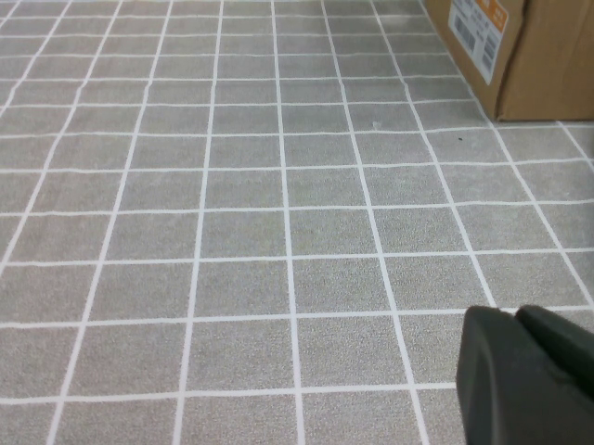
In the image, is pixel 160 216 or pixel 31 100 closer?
pixel 160 216

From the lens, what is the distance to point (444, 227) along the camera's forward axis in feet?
1.054

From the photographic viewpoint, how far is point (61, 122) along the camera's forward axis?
400 millimetres

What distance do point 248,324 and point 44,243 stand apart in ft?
0.419

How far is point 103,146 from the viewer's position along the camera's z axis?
0.379 meters

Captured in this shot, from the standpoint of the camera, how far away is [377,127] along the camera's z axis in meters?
0.398

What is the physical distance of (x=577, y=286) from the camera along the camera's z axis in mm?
289

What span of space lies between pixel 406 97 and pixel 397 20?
0.145 m

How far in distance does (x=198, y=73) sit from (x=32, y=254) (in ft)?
0.710

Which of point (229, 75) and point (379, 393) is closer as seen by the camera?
point (379, 393)

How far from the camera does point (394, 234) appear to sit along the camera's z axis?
12.49 inches

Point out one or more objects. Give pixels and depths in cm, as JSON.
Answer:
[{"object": "printed label", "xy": [478, 31], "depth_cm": 41.9}]

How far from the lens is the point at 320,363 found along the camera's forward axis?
0.833ft

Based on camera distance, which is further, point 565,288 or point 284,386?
point 565,288

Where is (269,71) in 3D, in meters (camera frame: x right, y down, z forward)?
(-0.020, -0.133, 0.460)

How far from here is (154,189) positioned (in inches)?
13.62

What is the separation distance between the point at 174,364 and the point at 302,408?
61 millimetres

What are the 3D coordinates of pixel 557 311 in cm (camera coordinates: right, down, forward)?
(12.8, 3.7, 27.5)
